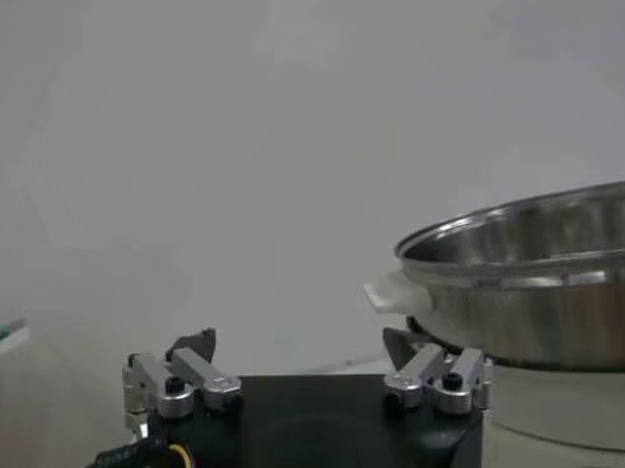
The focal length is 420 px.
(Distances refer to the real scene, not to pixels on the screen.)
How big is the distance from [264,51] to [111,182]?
1.048ft

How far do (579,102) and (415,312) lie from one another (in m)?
0.533

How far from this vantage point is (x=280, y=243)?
2.214 feet

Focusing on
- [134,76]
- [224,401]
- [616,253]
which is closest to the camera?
[224,401]

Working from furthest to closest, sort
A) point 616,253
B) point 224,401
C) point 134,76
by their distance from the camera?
point 134,76
point 616,253
point 224,401

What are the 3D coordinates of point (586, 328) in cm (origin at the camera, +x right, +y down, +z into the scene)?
(16.4, 5.7, 26.4)

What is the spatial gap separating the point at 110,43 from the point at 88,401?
59.2 cm

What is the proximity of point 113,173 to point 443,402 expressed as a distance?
64.0 cm

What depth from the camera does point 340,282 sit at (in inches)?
27.03

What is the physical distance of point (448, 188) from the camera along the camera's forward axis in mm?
680

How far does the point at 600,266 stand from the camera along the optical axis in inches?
10.01

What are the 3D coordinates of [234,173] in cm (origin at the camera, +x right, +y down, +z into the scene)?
(-12.5, -9.6, 66.0)

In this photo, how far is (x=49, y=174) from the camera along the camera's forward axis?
2.122 feet

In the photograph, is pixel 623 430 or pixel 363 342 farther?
pixel 363 342

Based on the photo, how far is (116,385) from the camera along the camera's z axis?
26.91 inches

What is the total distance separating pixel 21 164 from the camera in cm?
64.3

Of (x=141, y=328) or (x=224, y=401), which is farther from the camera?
(x=141, y=328)

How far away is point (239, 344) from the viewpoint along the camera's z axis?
2.256 feet

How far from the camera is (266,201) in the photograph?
0.667 meters

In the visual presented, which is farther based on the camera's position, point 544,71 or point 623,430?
point 544,71

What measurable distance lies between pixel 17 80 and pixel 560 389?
800mm

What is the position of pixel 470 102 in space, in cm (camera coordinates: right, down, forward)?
(24.2, -20.3, 66.7)

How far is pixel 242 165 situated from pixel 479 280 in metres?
0.448
